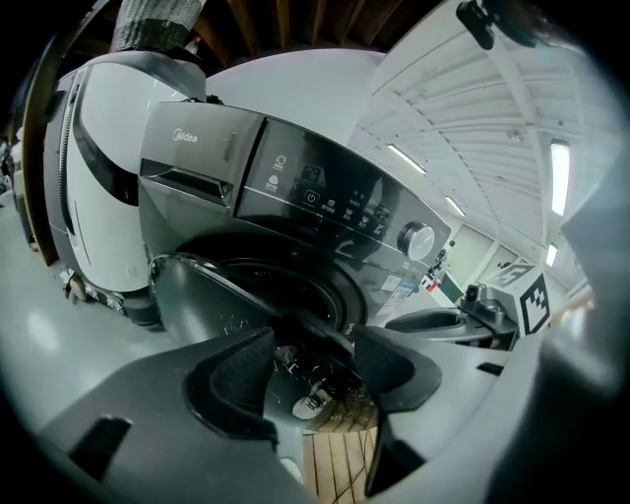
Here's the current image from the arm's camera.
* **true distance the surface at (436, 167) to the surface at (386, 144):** 137.3 cm
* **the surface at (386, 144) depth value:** 304.1 cm
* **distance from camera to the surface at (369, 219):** 20.1 cm
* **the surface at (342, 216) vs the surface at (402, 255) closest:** The surface at (342, 216)
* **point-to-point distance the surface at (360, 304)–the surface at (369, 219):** 17.4 cm
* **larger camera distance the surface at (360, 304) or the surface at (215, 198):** The surface at (360, 304)
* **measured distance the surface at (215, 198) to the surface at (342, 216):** 17.0 cm
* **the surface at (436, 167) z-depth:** 268.9 cm
